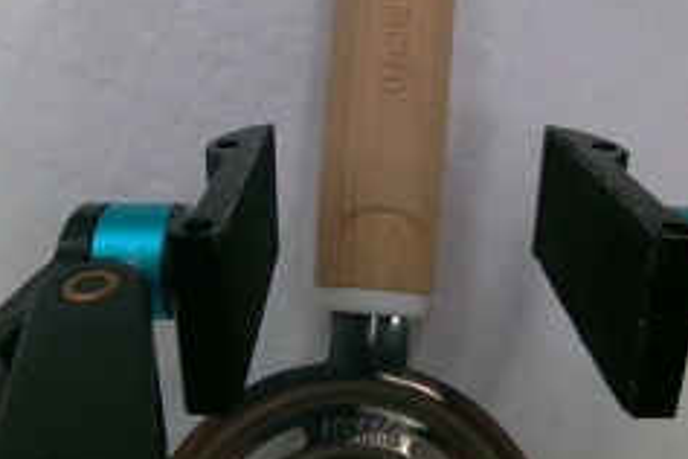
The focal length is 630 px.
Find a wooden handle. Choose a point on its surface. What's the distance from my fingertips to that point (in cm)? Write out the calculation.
Where the fingertips would meet: pixel (402, 190), depth ~ 11.4 cm
Wooden handle: pixel (384, 135), depth ~ 11.8 cm
Ahead = object depth - fingertip depth = 11.8 - 11.4 = 0.4 cm
Right of the fingertips ~ -0.3 cm
Down from the fingertips ~ -1.0 cm
Distance = sqrt(ahead**2 + right**2 + down**2) = sqrt(0.4**2 + (-0.3)**2 + (-1.0)**2) = 1.1 cm
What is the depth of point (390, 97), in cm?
11.9
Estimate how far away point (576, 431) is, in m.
0.124
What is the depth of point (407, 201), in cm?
11.7
